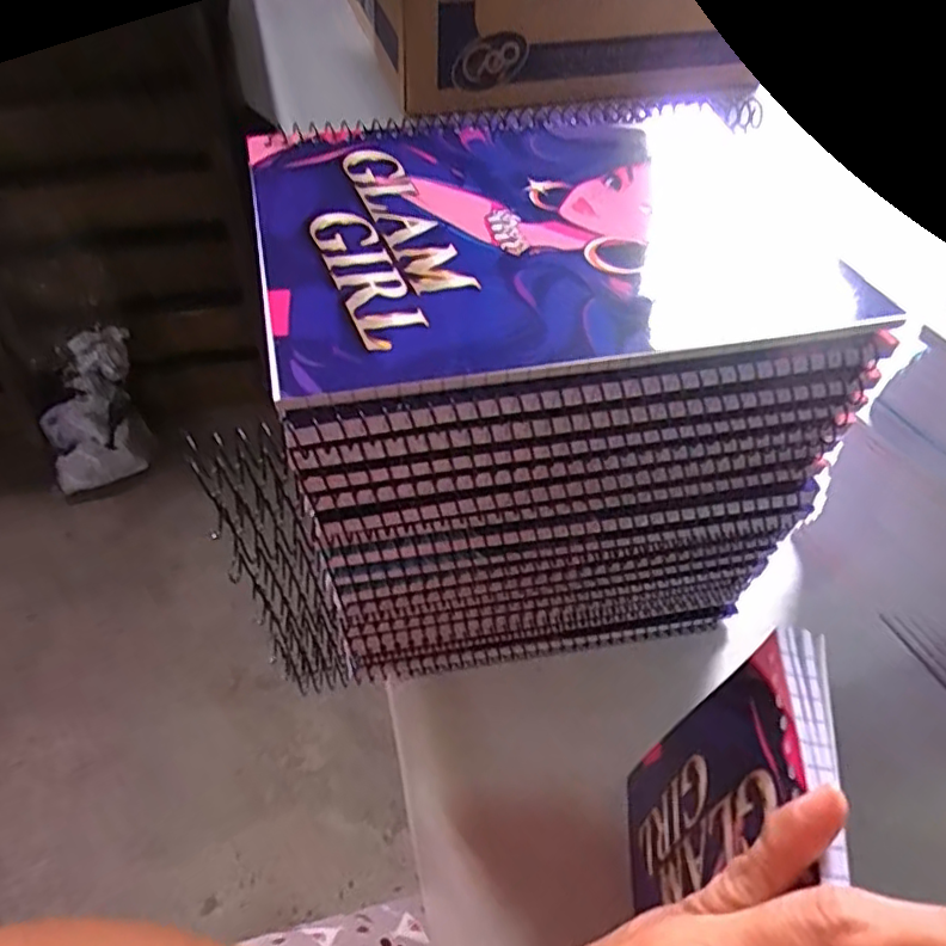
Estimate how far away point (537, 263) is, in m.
0.25
